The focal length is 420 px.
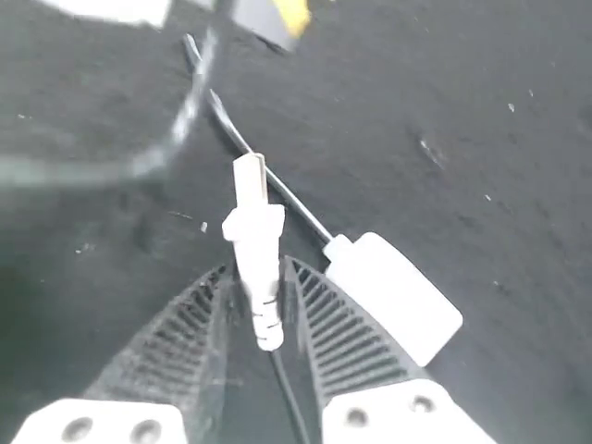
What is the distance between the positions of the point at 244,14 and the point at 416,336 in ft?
0.601

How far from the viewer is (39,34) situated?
20.1 cm

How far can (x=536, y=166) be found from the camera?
22.5 centimetres

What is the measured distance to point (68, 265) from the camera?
0.162 meters

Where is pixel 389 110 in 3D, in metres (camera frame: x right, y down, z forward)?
(0.052, -0.055, 0.220)

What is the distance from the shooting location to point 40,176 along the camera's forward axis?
0.174 m

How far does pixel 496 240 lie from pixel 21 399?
8.06 inches

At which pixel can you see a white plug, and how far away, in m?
[252,227], 0.115 m

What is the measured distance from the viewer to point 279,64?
0.717 ft

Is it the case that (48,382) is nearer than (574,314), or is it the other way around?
(48,382)

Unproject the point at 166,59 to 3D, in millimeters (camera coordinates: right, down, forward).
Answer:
(-61, -77, 208)

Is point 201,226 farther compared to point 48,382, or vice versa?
point 201,226

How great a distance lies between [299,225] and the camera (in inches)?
7.32

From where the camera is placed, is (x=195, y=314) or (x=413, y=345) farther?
(x=413, y=345)

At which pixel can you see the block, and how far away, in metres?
(395, 298), 0.162 metres

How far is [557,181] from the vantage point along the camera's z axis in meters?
0.224

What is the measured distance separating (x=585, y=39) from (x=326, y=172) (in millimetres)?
218

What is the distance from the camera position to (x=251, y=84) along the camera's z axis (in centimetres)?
21.0

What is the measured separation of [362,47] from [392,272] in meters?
0.134
